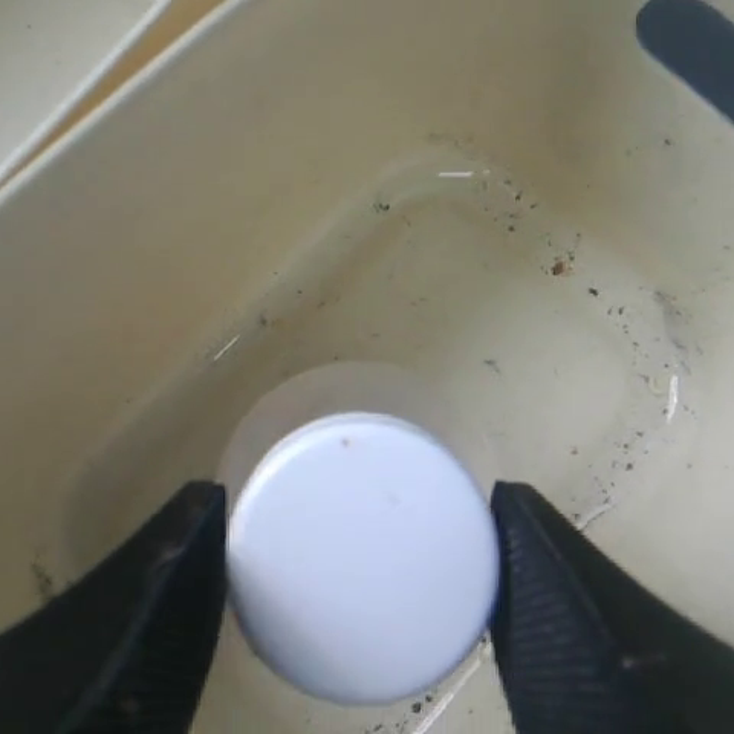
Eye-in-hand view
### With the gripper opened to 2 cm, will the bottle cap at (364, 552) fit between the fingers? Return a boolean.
false

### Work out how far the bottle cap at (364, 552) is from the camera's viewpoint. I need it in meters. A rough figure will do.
~0.10 m

